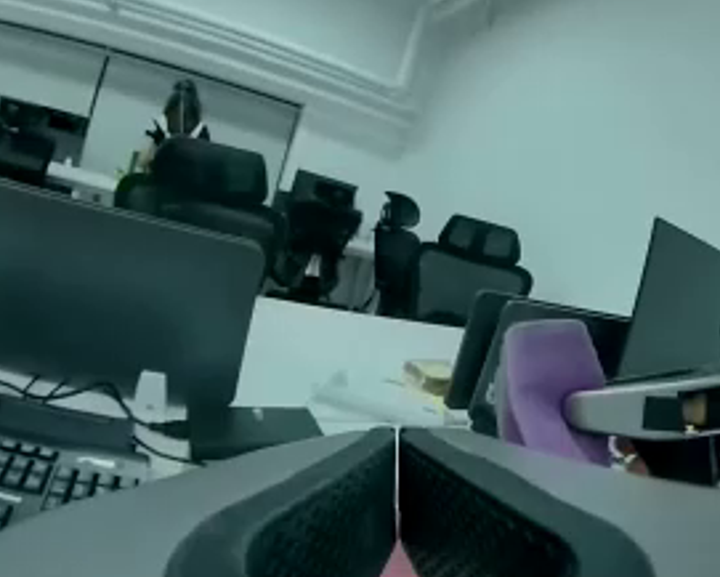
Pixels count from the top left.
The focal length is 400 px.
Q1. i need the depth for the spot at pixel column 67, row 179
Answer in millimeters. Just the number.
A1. 2561

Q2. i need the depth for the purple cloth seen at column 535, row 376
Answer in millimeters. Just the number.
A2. 260

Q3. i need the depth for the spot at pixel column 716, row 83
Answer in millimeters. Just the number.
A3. 1083

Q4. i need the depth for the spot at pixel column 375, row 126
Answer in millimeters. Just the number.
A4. 3514

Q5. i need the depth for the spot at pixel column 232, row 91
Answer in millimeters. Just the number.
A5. 3210

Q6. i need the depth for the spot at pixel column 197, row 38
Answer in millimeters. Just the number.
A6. 2728

